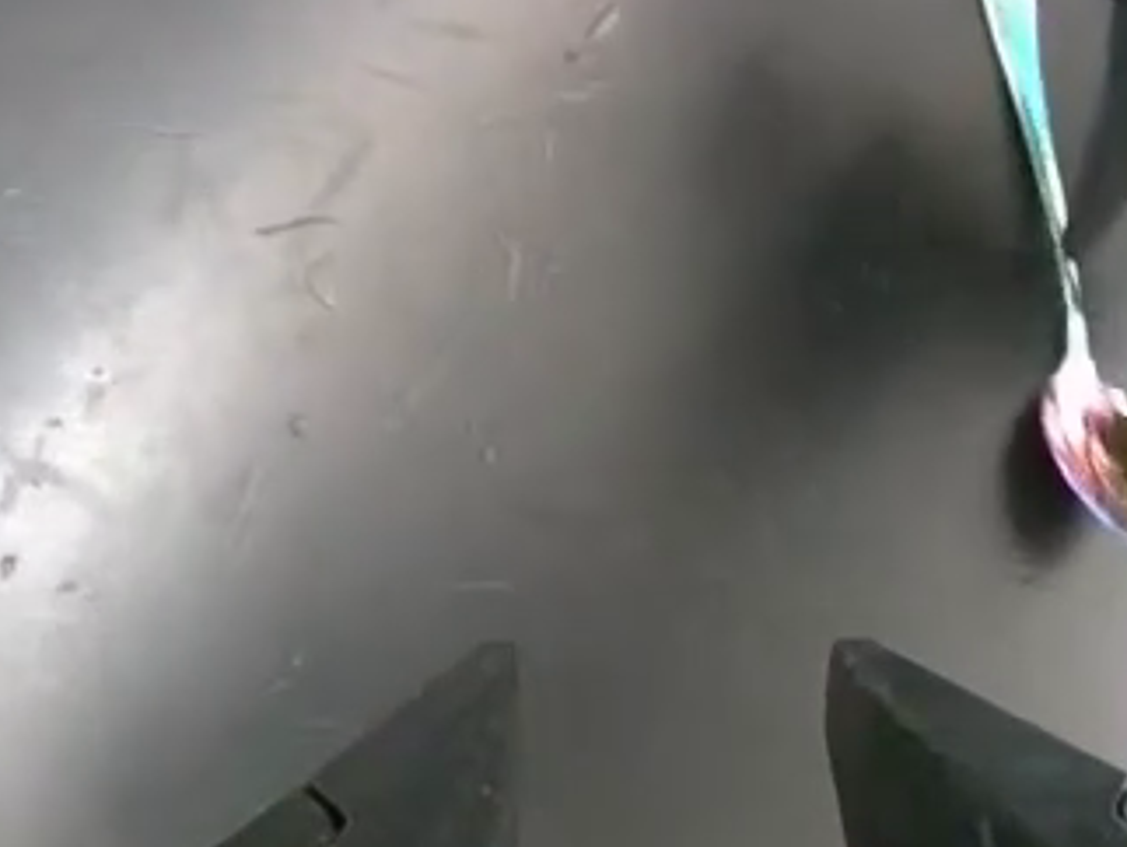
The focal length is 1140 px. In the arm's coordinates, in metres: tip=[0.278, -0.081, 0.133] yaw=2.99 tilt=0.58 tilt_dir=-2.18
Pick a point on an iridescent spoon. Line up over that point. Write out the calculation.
Iridescent spoon: pixel (1118, 467)
Spot straight below the gripper: (448, 693)
Offset right in the picture ≈ 0.163 m
Offset up in the picture ≈ 0.054 m
Picture right, in the arm's axes = (cos(yaw), sin(yaw)) = (cos(2.99), sin(2.99)) = (-0.989, 0.151)
Picture up, in the arm's axes = (-sin(yaw), cos(yaw)) = (-0.151, -0.989)
Move = offset right × picture right + offset up × picture up = 0.163 × (-0.989, 0.151) + 0.054 × (-0.151, -0.989) = (-0.169, -0.029) m
Target = tip + move = (0.278, -0.081) + (-0.169, -0.029) = (0.109, -0.110) m
Length of the move = √((-0.169)² + (-0.029)²) = 0.171 m
Lined up already (within 0.02 m)? 0.171 ≥ 0.02, so no
